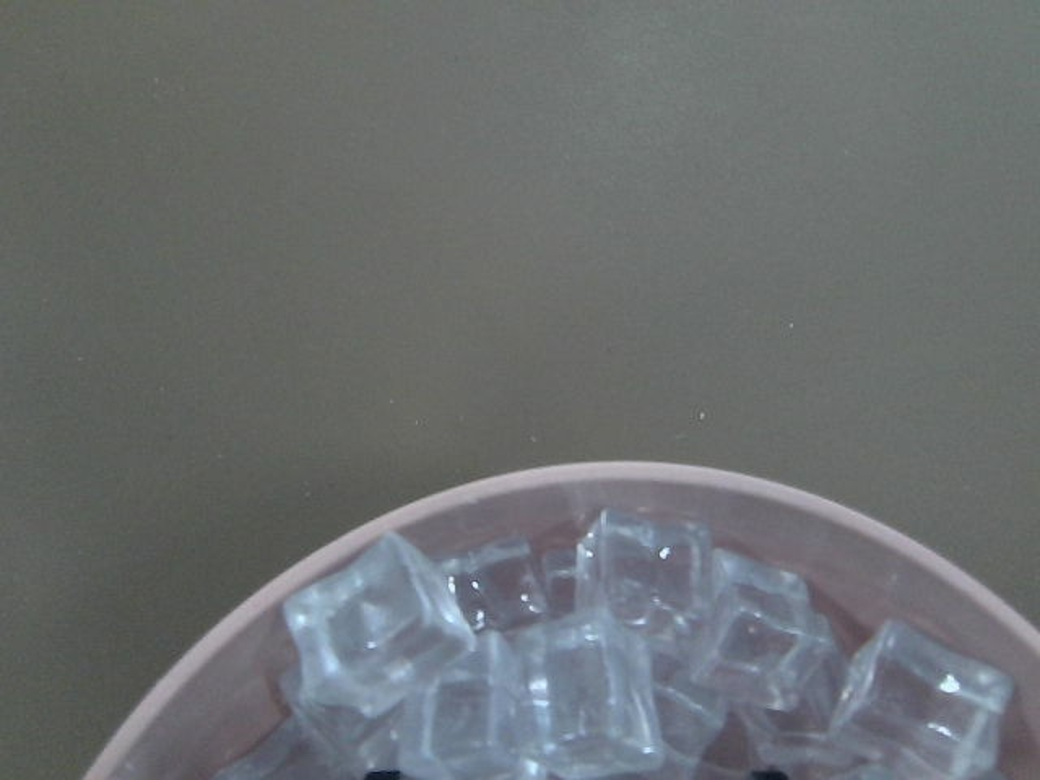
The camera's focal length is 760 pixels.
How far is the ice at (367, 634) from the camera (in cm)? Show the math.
Actual size ~ 3.4 cm
Endpoints: (303, 676), (446, 584)
Size in the image = sqrt((446 - 303)**2 + (676 - 584)**2) = 170 px
Distance = focal length * actual size / size in the image = 760 * 3.4 / 170 = 15.2 cm
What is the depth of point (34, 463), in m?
0.228
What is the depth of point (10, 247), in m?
0.244
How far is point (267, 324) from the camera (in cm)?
23.9
